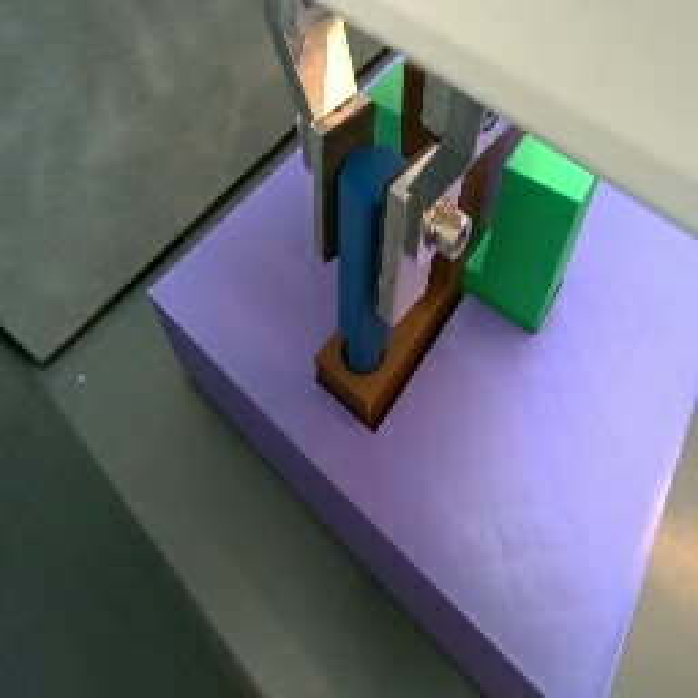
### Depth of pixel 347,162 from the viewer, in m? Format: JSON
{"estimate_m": 0.135}

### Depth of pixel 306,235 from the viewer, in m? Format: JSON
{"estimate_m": 0.234}

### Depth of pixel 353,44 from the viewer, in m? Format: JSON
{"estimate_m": 0.402}

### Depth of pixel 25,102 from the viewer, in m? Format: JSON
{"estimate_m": 0.269}

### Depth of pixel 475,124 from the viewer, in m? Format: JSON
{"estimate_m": 0.092}

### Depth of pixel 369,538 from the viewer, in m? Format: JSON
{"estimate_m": 0.172}

